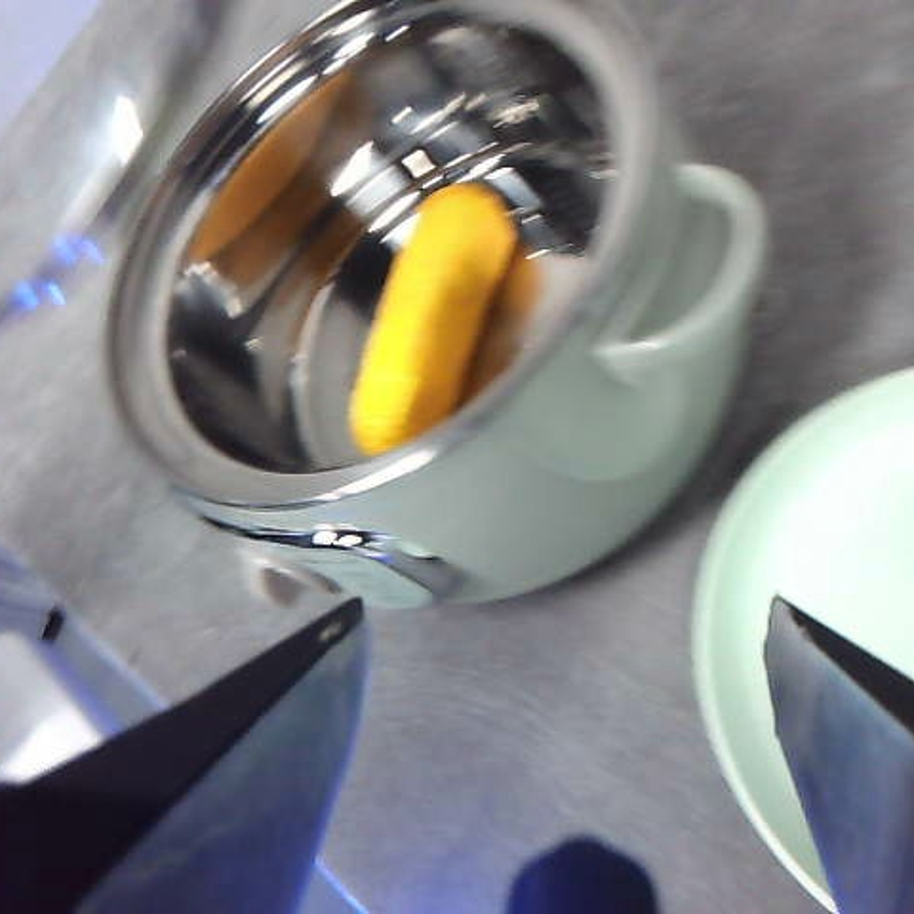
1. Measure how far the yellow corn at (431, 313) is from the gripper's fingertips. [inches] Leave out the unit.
9.5
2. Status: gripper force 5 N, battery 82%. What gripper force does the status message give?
The gripper force is 5 N.
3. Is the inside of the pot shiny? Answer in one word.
Yes
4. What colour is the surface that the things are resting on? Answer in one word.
Grey
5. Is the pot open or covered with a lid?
The pot is open, with no lid on it.
